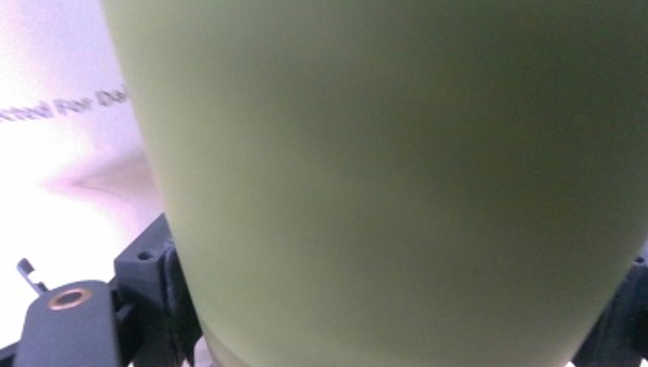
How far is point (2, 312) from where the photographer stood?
0.960 ft

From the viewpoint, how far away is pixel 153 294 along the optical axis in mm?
69

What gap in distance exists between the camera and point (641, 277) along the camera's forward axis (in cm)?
6.4

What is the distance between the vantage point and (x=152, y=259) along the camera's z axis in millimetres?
69

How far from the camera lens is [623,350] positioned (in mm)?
71

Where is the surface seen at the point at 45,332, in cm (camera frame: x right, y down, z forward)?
(-4.0, 2.2, 5.7)

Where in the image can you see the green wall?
(417, 170)

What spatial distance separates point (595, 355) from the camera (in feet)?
0.235

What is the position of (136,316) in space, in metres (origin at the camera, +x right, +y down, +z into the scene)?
(-0.033, 0.023, 0.069)

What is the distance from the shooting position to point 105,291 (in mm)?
67

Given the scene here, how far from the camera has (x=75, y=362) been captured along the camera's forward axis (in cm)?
5.1
